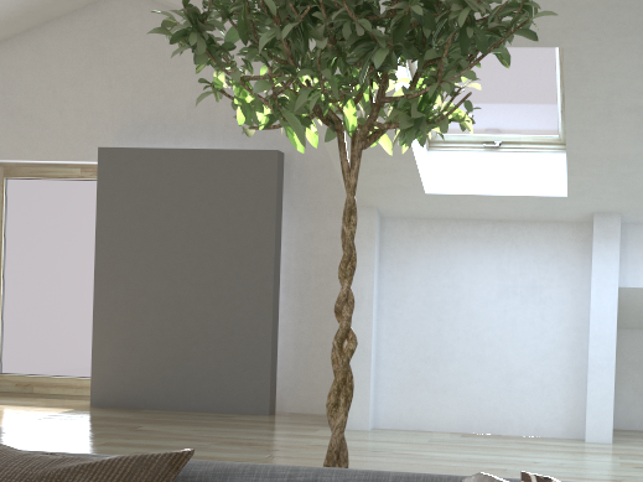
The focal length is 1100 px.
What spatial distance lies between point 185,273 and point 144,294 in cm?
41

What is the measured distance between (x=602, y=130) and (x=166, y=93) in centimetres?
443

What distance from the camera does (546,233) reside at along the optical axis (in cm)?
832

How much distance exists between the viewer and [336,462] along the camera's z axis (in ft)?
7.83

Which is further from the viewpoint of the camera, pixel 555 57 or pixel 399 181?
pixel 399 181

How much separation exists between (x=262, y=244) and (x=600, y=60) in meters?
3.90

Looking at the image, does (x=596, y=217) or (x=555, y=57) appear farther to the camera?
(x=596, y=217)

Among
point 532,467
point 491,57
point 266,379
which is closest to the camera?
point 532,467

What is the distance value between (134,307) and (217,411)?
116 cm

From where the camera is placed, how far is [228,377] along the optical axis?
30.9 ft

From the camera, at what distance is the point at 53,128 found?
10306 mm

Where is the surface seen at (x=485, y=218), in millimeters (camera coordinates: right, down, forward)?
(1258, -173, 8421)

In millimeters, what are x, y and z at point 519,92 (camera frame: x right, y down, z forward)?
(1347, -1010, 7464)

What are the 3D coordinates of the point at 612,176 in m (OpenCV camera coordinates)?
(2.02, -0.45, 7.55)

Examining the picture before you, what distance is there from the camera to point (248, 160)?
9.50 metres

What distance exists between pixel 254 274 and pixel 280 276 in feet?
1.12

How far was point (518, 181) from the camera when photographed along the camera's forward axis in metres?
8.00

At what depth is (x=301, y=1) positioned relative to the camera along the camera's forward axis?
2280 mm

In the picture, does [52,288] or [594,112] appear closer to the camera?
[594,112]

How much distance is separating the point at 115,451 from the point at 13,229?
419 cm

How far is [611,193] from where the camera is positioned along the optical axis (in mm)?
7775

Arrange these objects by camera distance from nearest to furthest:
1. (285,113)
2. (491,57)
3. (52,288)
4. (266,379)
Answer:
(285,113) < (491,57) < (266,379) < (52,288)

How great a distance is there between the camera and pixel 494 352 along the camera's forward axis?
8.36 m
